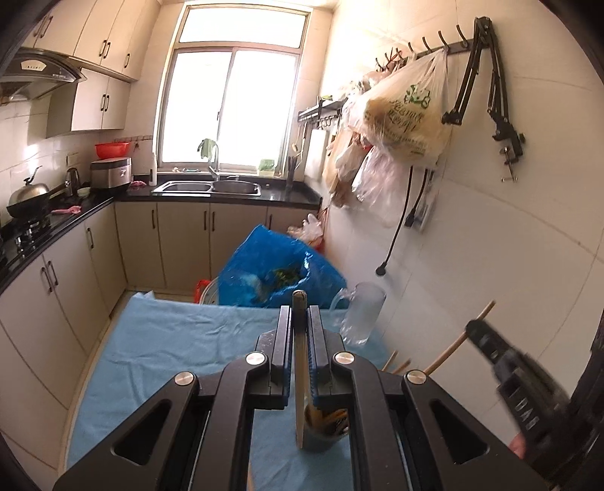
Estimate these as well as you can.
Estimate depth: the surface at 273,237. No need to be exact.
0.8 m

Estimate depth: the surface at 202,233. No need to be exact.
1.4 m

Estimate depth: the surface at 219,61. No need to be exact.
1.4 m

Estimate depth: the surface at 423,209. No need to be exact.
0.6 m

